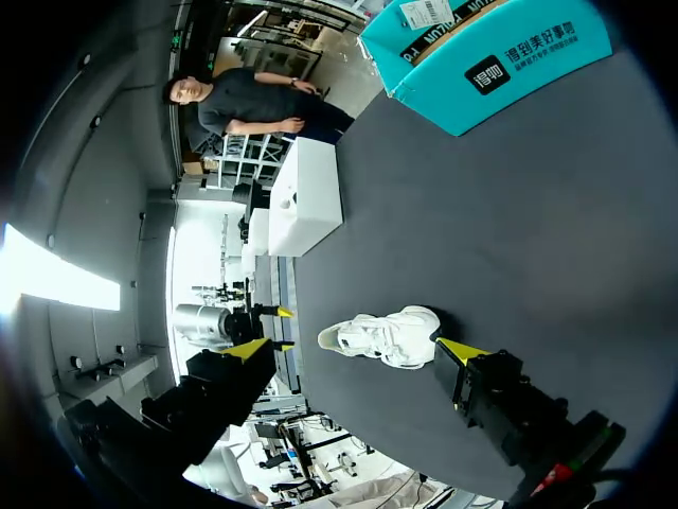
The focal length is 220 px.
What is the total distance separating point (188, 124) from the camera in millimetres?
2150

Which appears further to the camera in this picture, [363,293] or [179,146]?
[179,146]

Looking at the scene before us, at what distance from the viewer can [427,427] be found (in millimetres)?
338

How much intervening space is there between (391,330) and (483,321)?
0.150 m

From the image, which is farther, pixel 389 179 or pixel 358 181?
pixel 358 181

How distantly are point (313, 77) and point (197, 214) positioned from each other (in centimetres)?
399.6

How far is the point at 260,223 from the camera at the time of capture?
1.537 m

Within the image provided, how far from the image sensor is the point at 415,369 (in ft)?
1.269

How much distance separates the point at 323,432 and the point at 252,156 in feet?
16.689

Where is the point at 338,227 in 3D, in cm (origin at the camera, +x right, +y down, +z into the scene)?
(-4.9, -10.0, 65.9)

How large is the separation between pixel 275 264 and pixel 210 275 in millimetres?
3665

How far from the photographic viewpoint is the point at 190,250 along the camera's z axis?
386.2 cm

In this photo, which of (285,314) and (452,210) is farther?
(285,314)

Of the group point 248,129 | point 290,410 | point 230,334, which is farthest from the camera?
point 290,410

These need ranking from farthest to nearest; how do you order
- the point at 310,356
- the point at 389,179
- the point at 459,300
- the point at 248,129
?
1. the point at 248,129
2. the point at 310,356
3. the point at 389,179
4. the point at 459,300

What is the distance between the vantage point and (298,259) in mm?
974

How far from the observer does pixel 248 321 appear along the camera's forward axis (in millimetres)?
512

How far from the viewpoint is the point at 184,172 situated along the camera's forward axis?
3.796 metres

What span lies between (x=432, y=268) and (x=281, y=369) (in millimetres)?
1377

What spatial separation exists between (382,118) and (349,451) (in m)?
3.187

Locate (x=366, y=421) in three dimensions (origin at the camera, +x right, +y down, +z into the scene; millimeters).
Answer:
(31, 456, 513)

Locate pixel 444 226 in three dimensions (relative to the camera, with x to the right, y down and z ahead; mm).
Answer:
(150, -58, 350)

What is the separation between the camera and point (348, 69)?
91.86 inches
